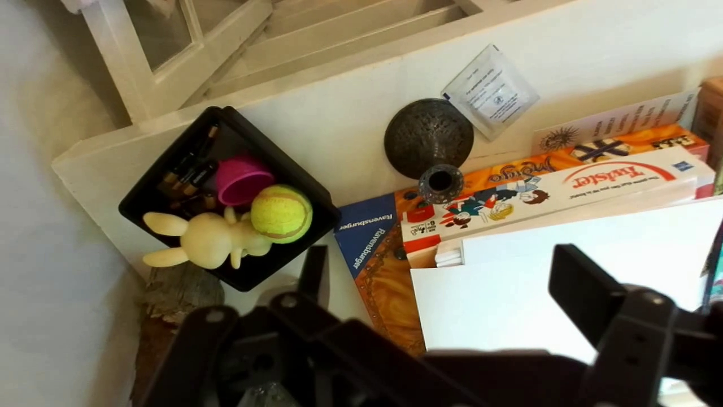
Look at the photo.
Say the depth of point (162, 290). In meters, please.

About 0.47 meters.

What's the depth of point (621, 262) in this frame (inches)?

About 15 inches.

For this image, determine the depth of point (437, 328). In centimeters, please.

About 44 centimeters.

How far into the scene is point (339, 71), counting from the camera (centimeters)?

About 40 centimeters.

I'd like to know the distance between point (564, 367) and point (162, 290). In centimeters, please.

About 47 centimeters.

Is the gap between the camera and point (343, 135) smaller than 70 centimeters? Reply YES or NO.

YES.

